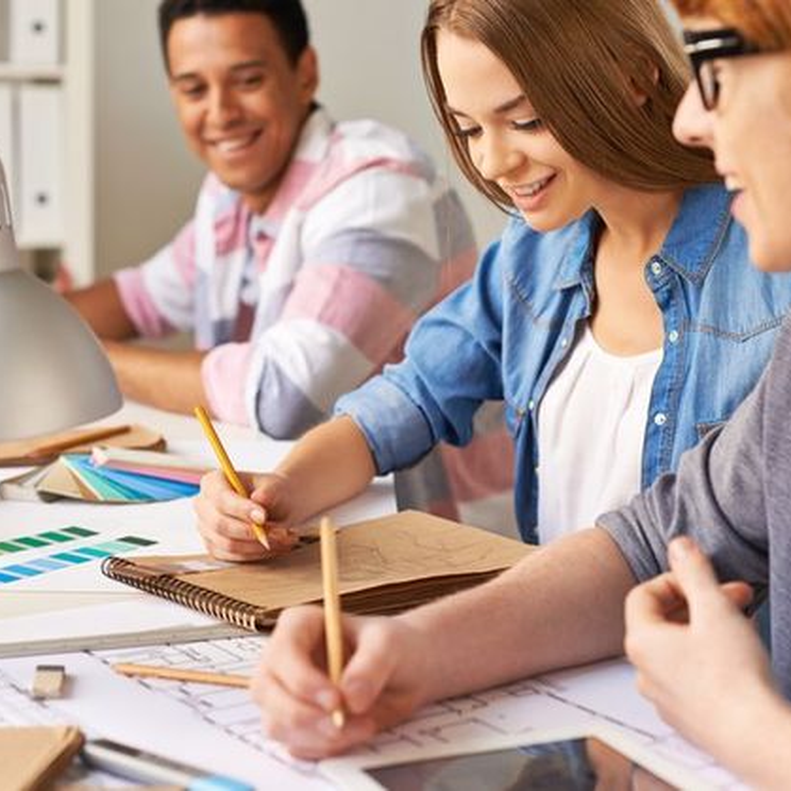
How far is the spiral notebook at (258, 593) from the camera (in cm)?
142.8
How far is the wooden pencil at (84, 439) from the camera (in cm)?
200.2
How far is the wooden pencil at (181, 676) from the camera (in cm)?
120.1
